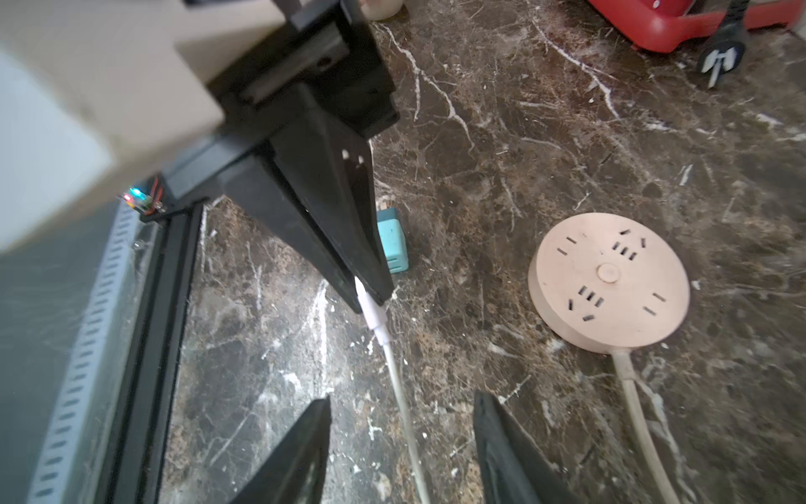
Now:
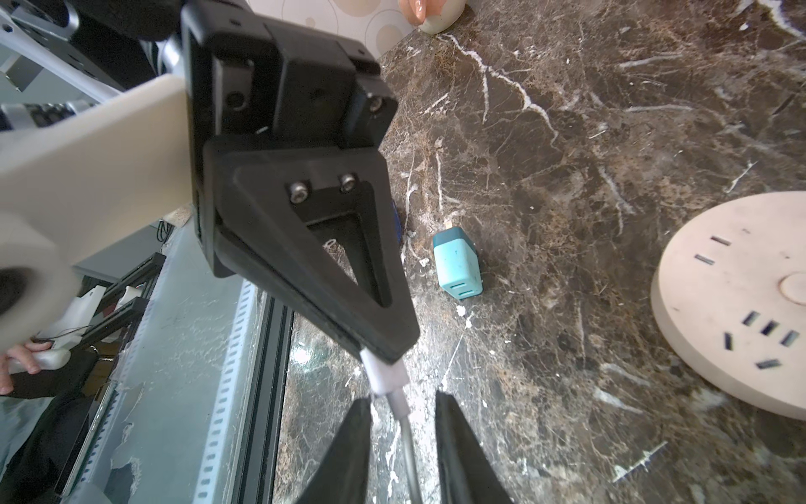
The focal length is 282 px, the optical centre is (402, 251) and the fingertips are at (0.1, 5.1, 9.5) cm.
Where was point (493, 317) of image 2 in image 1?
[416, 290]
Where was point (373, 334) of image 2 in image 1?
[378, 281]
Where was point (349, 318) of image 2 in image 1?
[366, 266]
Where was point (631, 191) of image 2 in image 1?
[521, 200]
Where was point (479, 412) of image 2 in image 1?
[400, 369]
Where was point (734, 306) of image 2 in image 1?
[575, 282]
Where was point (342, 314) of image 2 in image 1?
[361, 263]
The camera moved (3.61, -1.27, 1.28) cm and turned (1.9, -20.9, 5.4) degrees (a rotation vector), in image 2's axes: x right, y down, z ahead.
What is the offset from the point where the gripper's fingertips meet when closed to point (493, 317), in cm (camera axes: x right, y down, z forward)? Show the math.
In image 1: (416, 290)
Lens distortion: small
Without the rotation = (416, 290) rotated by (-1.9, 20.9, -5.4) degrees = (531, 297)
Parallax in x = 531 - 493 = 38 px
Pixels from centre = 531 - 402 = 129 px
Depth = (focal length × move right - pixels from centre × move ahead) / parallax = (282 × 3.61 - 129 × 1.28) / 38 = (1018.02 - 165.12) / 38 = 852.9 / 38 = 22.4 cm
Right of the camera ≈ 7.3 cm
Down from the camera ≈ 5.0 cm
From the fingertips = (right, down, depth) - fingertips = (7.3, 5.0, 22.4) - (0.1, 5.1, 9.5) = (7.2, -0.1, 12.9) cm
Between the fingers? no
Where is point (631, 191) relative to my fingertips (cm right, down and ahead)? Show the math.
In image 1: (521, 200)
Lens distortion: small
Without the rotation = (521, 200) rotated by (-1.9, 20.9, -5.4) degrees = (663, 178)
Parallax in x = 663 - 631 = 32 px
Pixels from centre = 663 - 402 = 261 px
Depth = (focal length × move right - pixels from centre × move ahead) / parallax = (282 × 3.61 - 261 × 1.28) / 32 = (1018.02 - 334.08) / 32 = 683.94 / 32 = 21.4 cm
Right of the camera ≈ 17.5 cm
Down from the camera ≈ -4.2 cm
From the fingertips = (right, down, depth) - fingertips = (17.5, -4.2, 21.4) - (0.1, 5.1, 9.5) = (17.4, -9.3, 11.9) cm
Between the fingers? no
